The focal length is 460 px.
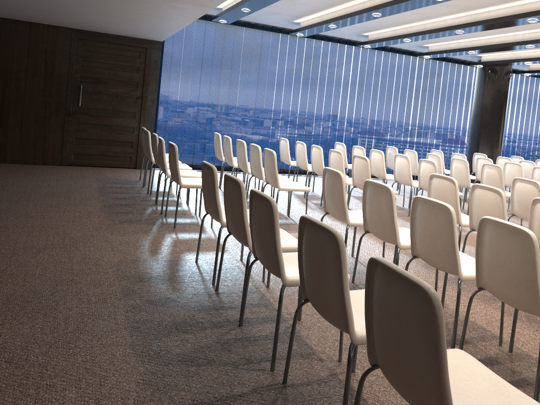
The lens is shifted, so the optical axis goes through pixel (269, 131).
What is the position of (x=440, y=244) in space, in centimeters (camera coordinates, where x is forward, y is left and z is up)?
(290, -107, -71)

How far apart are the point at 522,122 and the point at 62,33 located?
463 inches

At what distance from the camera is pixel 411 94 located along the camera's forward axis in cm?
1133

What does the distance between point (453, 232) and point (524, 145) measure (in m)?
11.8

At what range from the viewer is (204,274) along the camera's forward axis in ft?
12.1

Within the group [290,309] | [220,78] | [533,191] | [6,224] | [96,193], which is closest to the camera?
[290,309]

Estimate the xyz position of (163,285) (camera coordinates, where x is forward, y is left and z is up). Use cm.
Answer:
(340, 79, -113)

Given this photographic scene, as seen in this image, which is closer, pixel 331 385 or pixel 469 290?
pixel 331 385

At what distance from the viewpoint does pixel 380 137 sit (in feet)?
36.4

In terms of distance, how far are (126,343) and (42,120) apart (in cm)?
654

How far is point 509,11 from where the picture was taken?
6.52 m

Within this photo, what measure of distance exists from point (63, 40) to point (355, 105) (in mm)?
6283

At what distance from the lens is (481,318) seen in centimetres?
338

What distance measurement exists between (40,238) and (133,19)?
3571 millimetres

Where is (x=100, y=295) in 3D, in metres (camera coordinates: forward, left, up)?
(3.11, 1.14, -1.11)

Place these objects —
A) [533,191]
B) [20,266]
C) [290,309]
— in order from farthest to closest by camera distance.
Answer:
[533,191] > [20,266] > [290,309]

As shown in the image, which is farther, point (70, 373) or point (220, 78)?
point (220, 78)

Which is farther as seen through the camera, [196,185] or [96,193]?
[96,193]

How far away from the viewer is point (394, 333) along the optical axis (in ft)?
4.78

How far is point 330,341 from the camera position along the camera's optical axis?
2.79 metres

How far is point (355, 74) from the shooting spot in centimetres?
1070

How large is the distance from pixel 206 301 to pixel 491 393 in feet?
6.61

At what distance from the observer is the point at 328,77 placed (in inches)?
410
